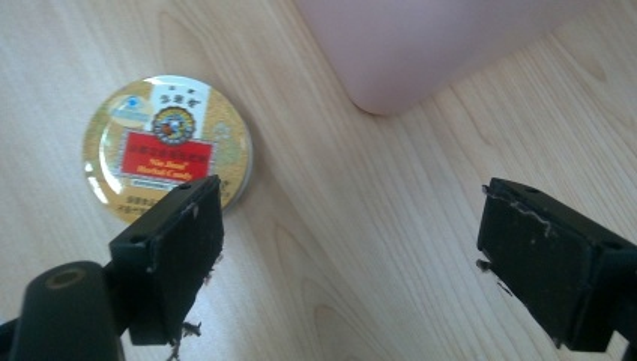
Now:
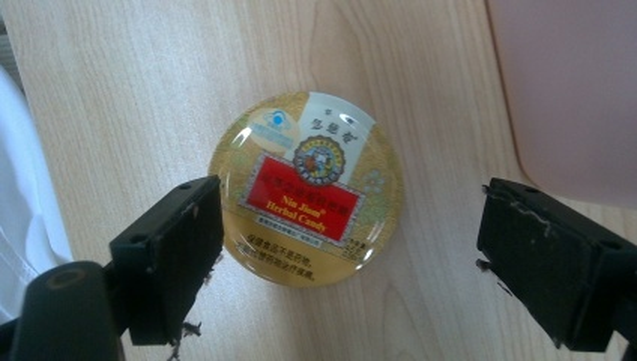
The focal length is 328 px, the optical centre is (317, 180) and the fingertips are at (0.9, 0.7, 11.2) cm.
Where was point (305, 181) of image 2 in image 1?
[165, 143]
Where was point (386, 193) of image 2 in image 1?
[234, 137]
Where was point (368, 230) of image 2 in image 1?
[227, 169]
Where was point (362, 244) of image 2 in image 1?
[225, 181]
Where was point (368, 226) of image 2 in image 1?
[226, 166]
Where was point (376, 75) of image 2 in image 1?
[220, 62]
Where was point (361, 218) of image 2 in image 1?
[218, 161]
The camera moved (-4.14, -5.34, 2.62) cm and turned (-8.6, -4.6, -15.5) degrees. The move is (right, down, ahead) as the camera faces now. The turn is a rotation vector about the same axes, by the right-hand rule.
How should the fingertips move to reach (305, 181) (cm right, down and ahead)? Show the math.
Match in image 1: (165, 143)
Lens distortion: small
Corrected for the turn = (165, 143) rotated by (8.6, 4.6, 15.5) degrees = (213, 58)
Parallax in y = 58 − 181 = -123 px
Pixels from centre = 58 − 180 = -122 px
Depth = (focal length × move down − pixels from centre × move ahead) ÷ parallax = (328 × (-5.34) − (-122) × 2.62) ÷ (-123) = (-1751.52 − (-319.64)) ÷ (-123) = -1431.88 ÷ (-123) = 11.6 cm
Right of the camera = (x − centre x) × depth ÷ focal length = (305 − 317) × 11.6 ÷ 328 = -0.4 cm
Down from the camera = (y − centre y) × depth ÷ focal length = (181 − 180) × 11.6 ÷ 328 = 0.0 cm
Offset = (right, down, depth) − fingertips = (-0.4, 0.0, 11.6) − (0.9, 0.7, 11.2) = (-1.3, -0.7, 0.4) cm
Between the fingers? maybe
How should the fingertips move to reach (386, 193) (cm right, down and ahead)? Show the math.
Match in image 1: (234, 137)
Lens distortion: small
Corrected for the turn = (234, 137) rotated by (8.6, 4.6, 15.5) degrees = (280, 69)
Parallax in y = 69 − 193 = -124 px
Pixels from centre = 69 − 180 = -111 px
Depth = (focal length × move down − pixels from centre × move ahead) ÷ parallax = (328 × (-5.34) − (-111) × 2.62) ÷ (-124) = (-1751.52 − (-290.82)) ÷ (-124) = -1460.7 ÷ (-124) = 11.8 cm
Right of the camera = (x − centre x) × depth ÷ focal length = (386 − 317) × 11.8 ÷ 328 = 2.5 cm
Down from the camera = (y − centre y) × depth ÷ focal length = (193 − 180) × 11.8 ÷ 328 = 0.5 cm
Offset = (right, down, depth) − fingertips = (2.5, 0.5, 11.8) − (0.9, 0.7, 11.2) = (1.6, -0.2, 0.6) cm
Between the fingers? maybe
